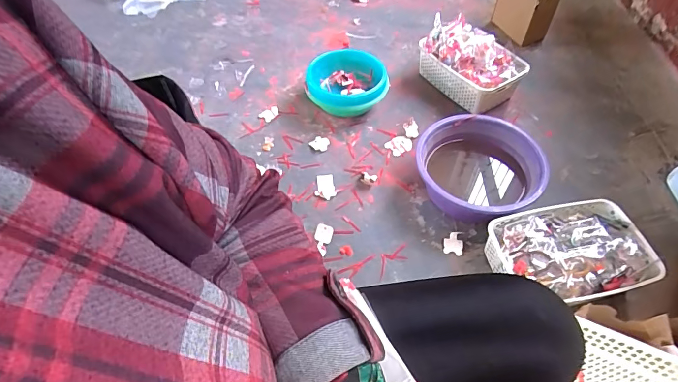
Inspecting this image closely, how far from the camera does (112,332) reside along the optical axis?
0.158 m

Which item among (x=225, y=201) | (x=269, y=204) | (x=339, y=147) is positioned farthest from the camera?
(x=339, y=147)

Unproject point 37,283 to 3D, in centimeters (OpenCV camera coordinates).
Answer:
(-10.9, 3.3, 14.2)

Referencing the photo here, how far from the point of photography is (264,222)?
29.5 cm

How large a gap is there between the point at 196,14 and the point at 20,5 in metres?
1.636

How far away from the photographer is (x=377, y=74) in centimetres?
110.7

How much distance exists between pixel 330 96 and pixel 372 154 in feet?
0.655

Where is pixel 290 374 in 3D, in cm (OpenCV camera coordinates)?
(-2.9, 11.2, 23.8)

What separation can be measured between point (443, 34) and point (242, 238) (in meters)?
1.049

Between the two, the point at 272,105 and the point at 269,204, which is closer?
the point at 269,204

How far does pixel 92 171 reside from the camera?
6.18 inches

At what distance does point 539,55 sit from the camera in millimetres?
1252

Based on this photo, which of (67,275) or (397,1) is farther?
(397,1)

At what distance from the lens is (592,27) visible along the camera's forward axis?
149.8cm

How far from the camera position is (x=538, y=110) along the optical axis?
1.135 metres

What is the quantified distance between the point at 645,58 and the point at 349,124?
101.5 centimetres

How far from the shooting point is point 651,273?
0.732m

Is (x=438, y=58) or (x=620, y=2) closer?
(x=438, y=58)

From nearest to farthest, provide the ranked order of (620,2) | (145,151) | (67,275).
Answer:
(67,275) < (145,151) < (620,2)

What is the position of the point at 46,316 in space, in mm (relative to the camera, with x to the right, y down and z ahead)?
(-105, 45, 141)

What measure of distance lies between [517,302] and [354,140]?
771 millimetres

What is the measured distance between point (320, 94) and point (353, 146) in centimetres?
17.9

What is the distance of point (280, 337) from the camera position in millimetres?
251
